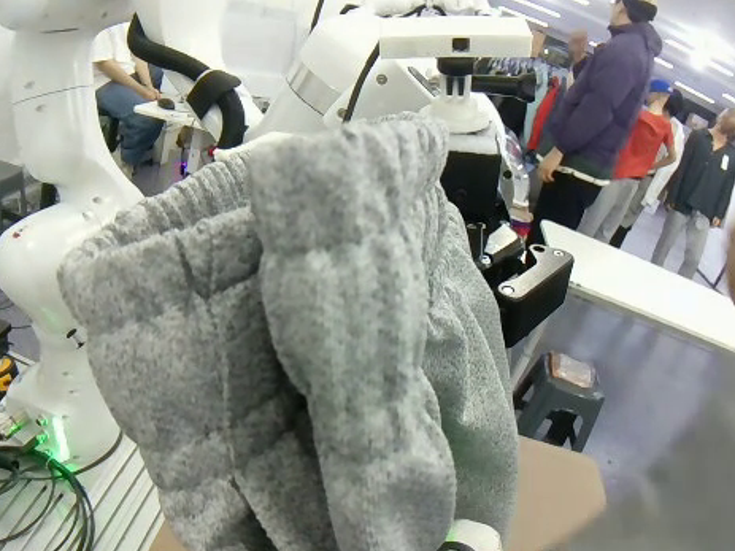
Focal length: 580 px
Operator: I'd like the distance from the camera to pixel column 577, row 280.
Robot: The camera is 168 cm from pixel column 577, row 280.
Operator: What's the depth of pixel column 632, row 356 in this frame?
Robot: About 332 cm.
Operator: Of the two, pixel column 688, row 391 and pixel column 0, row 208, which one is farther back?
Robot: That would be pixel column 688, row 391.
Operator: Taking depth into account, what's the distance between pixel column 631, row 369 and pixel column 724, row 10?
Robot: About 293 cm apart.
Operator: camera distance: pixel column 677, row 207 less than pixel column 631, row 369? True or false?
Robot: false
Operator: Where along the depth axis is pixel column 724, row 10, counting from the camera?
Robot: It's roughly 353 cm from the lens.
